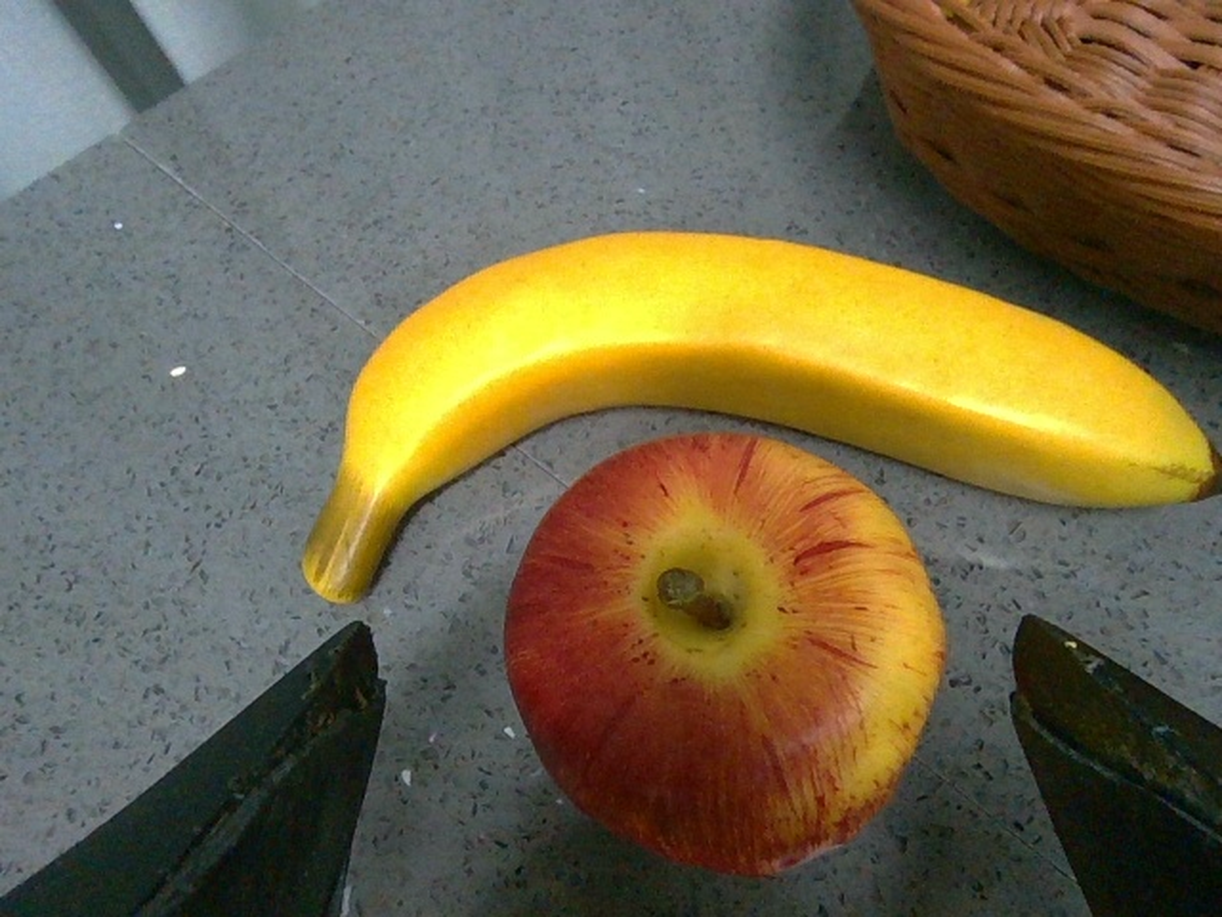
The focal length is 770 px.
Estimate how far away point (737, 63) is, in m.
0.271
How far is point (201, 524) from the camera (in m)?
0.197
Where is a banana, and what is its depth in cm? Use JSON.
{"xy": [762, 354], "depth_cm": 16.5}
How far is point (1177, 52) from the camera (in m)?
0.226
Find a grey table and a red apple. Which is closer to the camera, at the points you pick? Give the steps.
Grey table: at (174, 480), depth ≈ 20.5 cm
Red apple: at (728, 642), depth ≈ 10.5 cm
Compare the depths: 10.5 < 20.5
Closer to the camera: red apple
